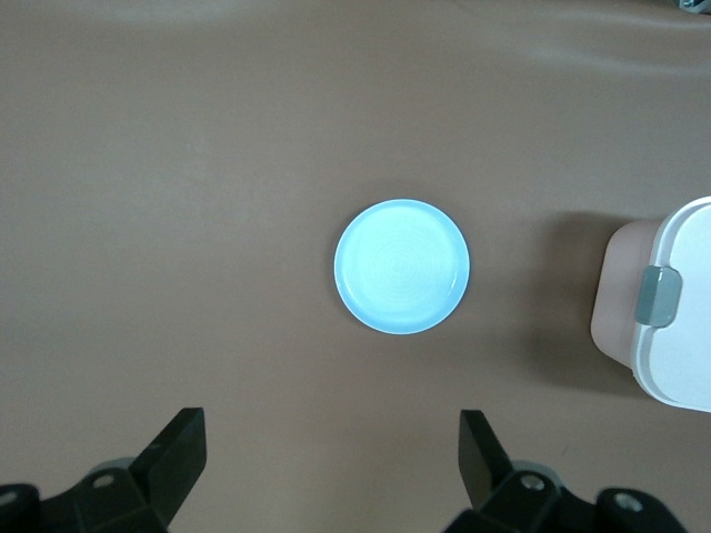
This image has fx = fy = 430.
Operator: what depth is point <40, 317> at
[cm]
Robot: Around 59.8 centimetres
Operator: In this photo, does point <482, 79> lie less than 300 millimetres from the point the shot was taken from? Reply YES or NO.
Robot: NO
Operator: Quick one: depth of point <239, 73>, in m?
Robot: Around 0.582 metres
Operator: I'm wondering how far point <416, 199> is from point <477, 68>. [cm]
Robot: Around 19.9 centimetres
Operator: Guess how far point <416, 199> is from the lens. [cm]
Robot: Around 60.5 centimetres
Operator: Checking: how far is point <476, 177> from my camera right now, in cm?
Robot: Around 60.4 centimetres
